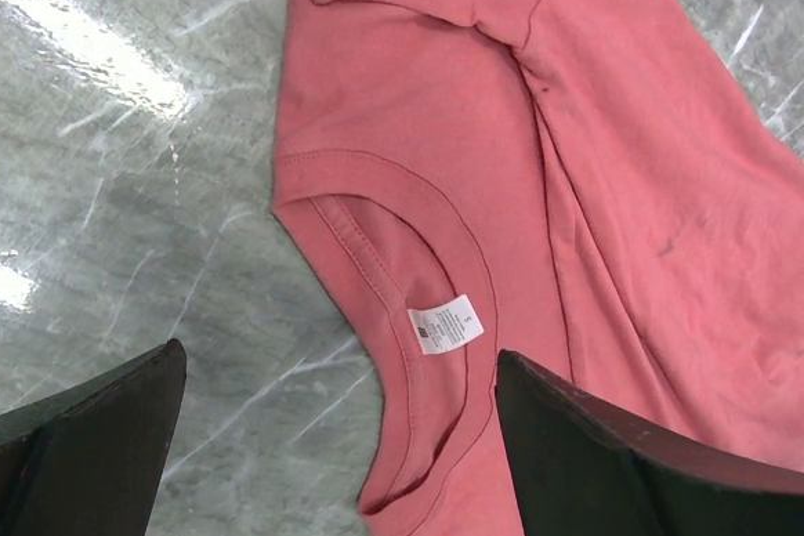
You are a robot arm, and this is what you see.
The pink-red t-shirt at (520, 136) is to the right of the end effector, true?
yes

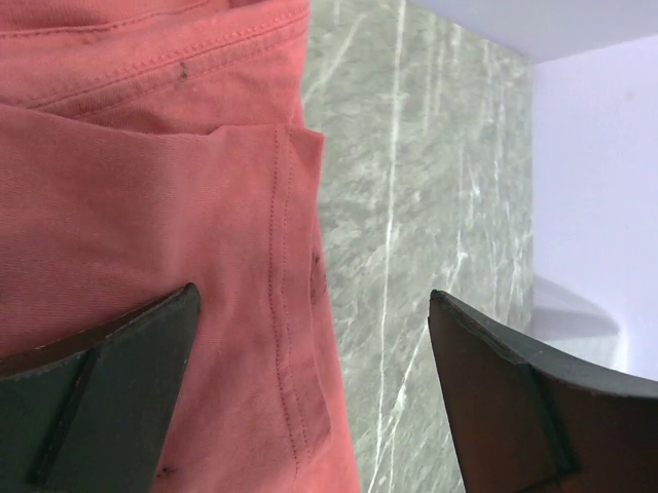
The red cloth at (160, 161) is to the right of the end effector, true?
no

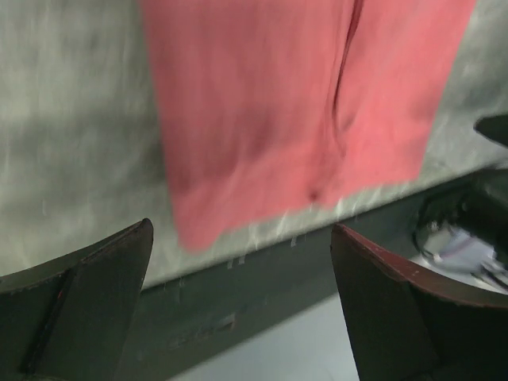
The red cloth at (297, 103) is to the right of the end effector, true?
yes

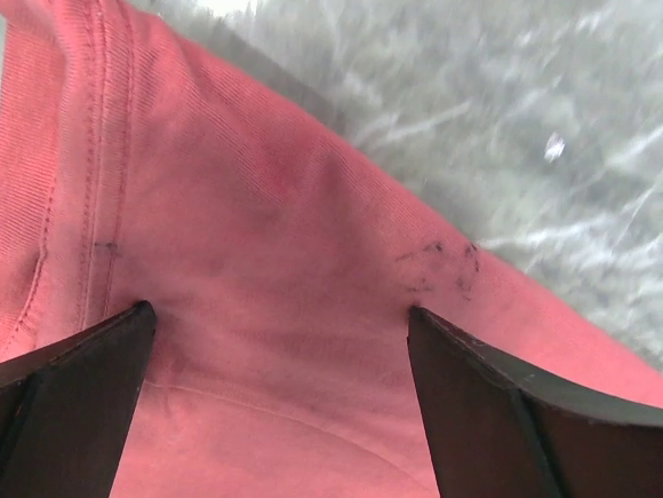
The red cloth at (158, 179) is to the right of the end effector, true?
no

